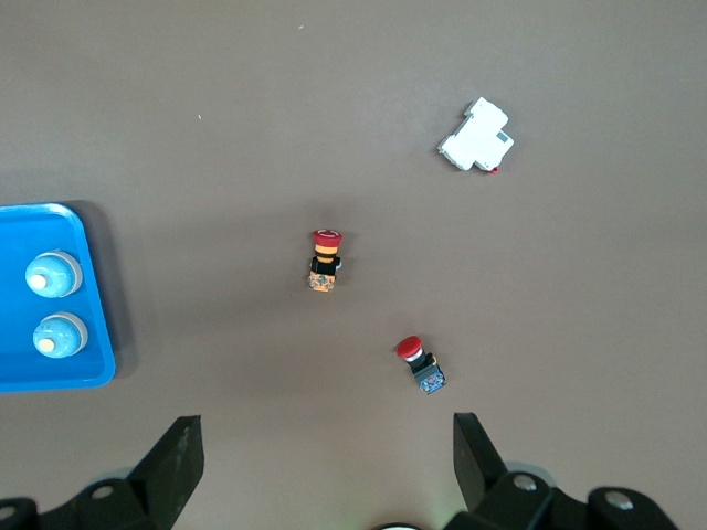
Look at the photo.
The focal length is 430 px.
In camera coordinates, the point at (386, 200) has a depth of fifty-six centimetres.
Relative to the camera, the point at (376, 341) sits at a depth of sixty-two centimetres.
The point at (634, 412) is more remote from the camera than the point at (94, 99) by ten centimetres.
